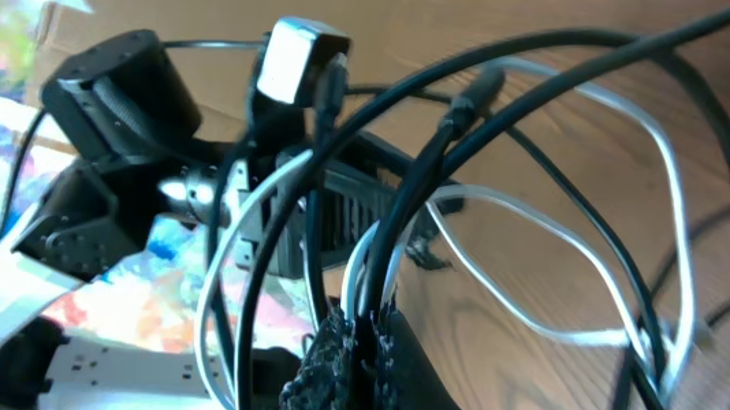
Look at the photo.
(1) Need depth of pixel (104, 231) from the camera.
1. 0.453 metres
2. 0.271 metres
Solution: 2
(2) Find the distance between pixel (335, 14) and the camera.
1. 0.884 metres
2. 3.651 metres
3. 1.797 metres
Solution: 1
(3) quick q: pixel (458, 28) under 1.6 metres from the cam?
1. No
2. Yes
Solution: 2
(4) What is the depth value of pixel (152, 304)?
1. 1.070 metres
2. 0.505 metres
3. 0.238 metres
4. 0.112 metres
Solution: 1
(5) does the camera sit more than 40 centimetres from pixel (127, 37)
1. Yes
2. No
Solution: 2
